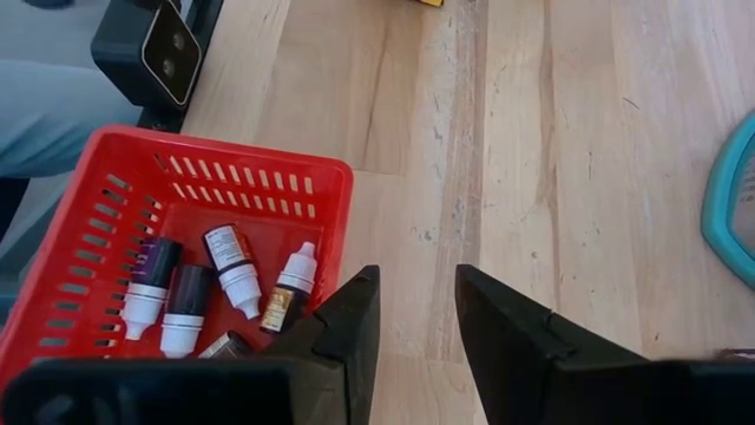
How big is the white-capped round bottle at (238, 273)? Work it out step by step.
Actual size: about 4.8 cm
Edge pixels: (219, 227), (256, 315)
Size in pixels = sqrt((256 - 219)^2 + (315 - 227)^2) = 95 px
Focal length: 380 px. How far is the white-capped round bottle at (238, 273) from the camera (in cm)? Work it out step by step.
Depth = focal length * actual size / size in pixels = 380 * 4.8 / 95 = 19.2 cm
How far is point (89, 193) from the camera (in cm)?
15.9
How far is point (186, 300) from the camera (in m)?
0.178
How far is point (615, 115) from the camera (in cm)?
25.5
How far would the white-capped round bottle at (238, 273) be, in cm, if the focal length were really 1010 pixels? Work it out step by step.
Depth = focal length * actual size / size in pixels = 1010 * 4.8 / 95 = 51.0 cm
